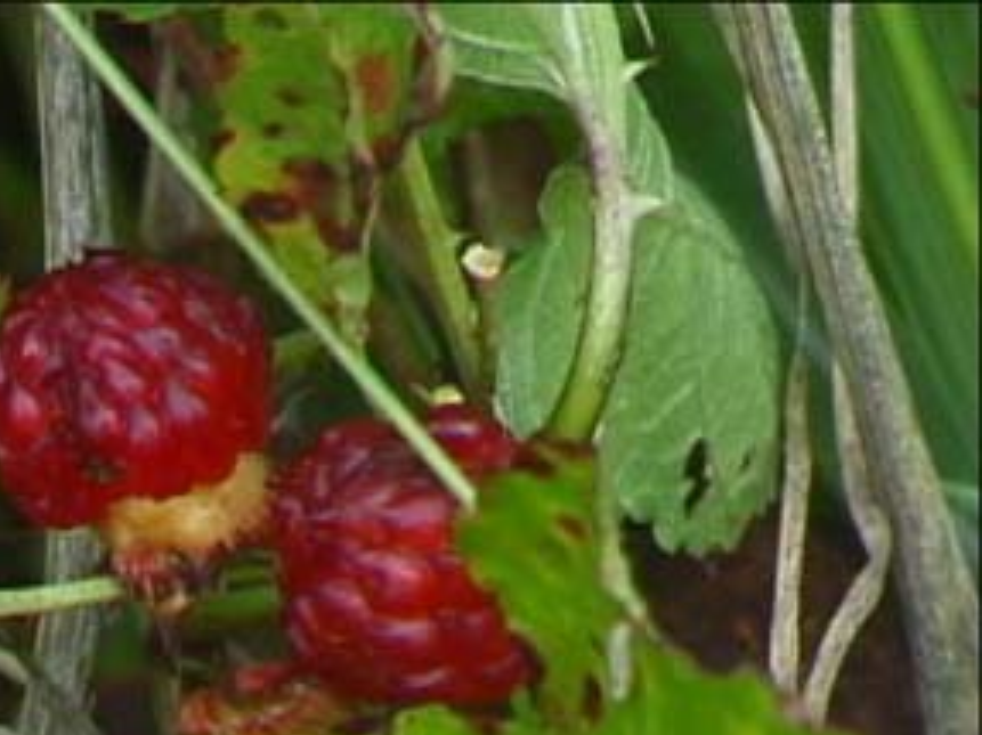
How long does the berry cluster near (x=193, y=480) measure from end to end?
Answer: 28 mm
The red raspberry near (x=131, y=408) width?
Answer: 13 mm
